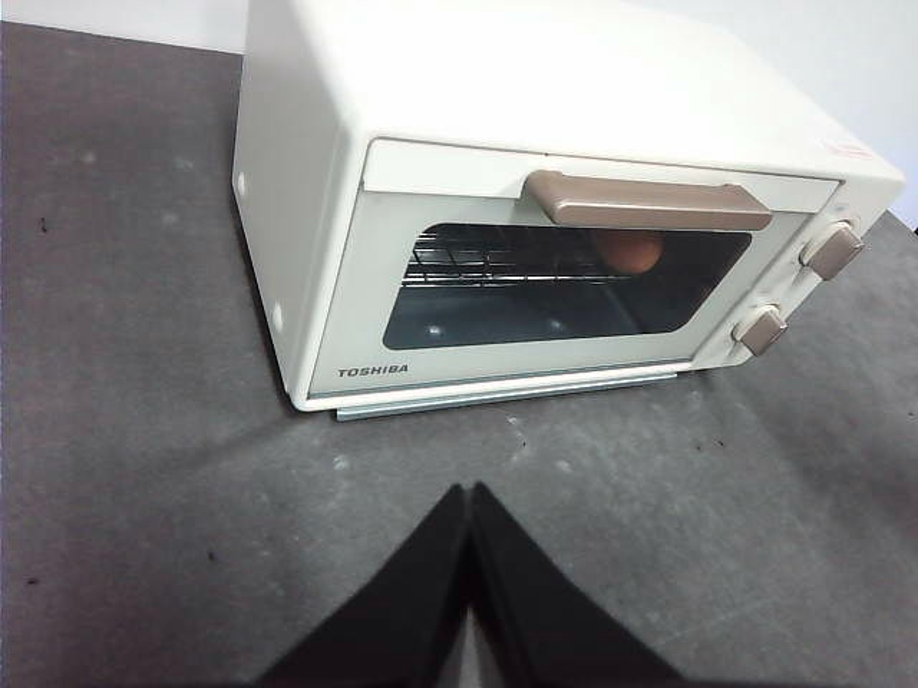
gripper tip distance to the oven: 178 millimetres
